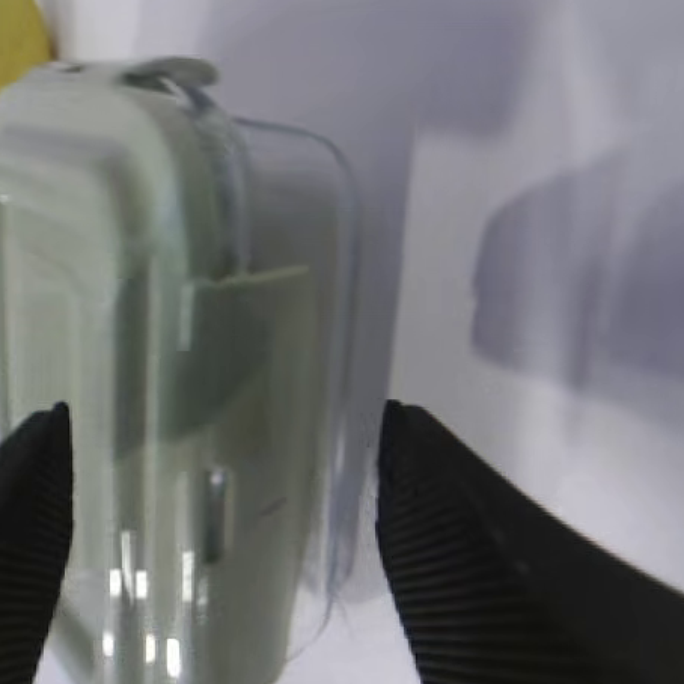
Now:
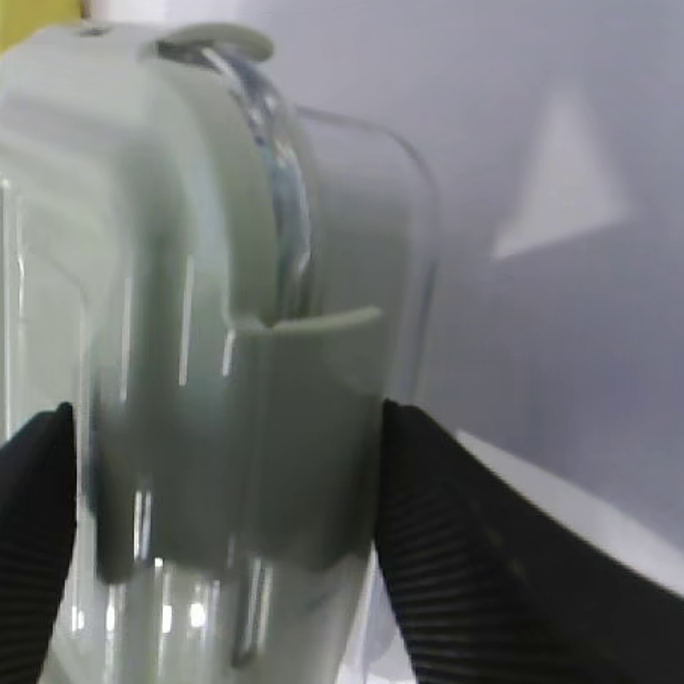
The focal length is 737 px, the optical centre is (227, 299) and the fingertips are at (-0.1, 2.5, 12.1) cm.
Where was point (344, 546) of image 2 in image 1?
[289, 450]
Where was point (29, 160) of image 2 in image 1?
[24, 177]
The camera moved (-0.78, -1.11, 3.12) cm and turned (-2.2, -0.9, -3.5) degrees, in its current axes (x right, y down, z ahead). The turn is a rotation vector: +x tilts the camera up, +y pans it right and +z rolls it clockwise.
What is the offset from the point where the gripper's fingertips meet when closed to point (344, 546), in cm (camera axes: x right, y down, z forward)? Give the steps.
Match in image 1: (289, 450)
Lens distortion: small
With the camera's turn undone = (289, 450) rotated by (2.2, 0.9, 3.5) degrees = (292, 425)
Disparity in y = 425 - 546 = -121 px
Pixels from centre = 425 - 299 = 126 px
Depth = (focal length · move down - pixels from centre · move ahead) / disparity = (737 · (-1.11) - 126 · 3.12) / (-121) = (-818.07 - 393.12) / (-121) = -1211.19 / (-121) = 10.0 cm
Right of the camera = (x - centre x) · depth / focal length = (344 - 227) · 10.0 / 737 = 1.6 cm
Down from the camera = (y - centre y) · depth / focal length = (546 - 299) · 10.0 / 737 = 3.4 cm
From the fingertips = (right, down, depth) - fingertips = (1.6, 3.4, 10.0) - (-0.1, 2.5, 12.1) = (1.7, 0.9, -2.1) cm
If I closed now, would that point be between the fingertips? yes
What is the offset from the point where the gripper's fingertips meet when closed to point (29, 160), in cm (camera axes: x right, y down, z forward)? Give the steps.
Match in image 1: (24, 177)
Lens distortion: small
With the camera's turn undone = (24, 177) rotated by (2.2, 0.9, 3.5) degrees = (44, 136)
Disparity in y = 136 - 160 = -24 px
Pixels from centre = 136 - 299 = -163 px
Depth = (focal length · move down - pixels from centre · move ahead) / disparity = (737 · (-1.11) - (-163) · 3.12) / (-24) = (-818.07 - (-508.56)) / (-24) = -309.51 / (-24) = 12.9 cm
Right of the camera = (x - centre x) · depth / focal length = (29 - 227) · 12.9 / 737 = -3.5 cm
Down from the camera = (y - centre y) · depth / focal length = (160 - 299) · 12.9 / 737 = -2.4 cm
From the fingertips = (right, down, depth) - fingertips = (-3.5, -2.4, 12.9) - (-0.1, 2.5, 12.1) = (-3.4, -4.9, 0.8) cm
If I closed now, would that point be between the fingertips? no
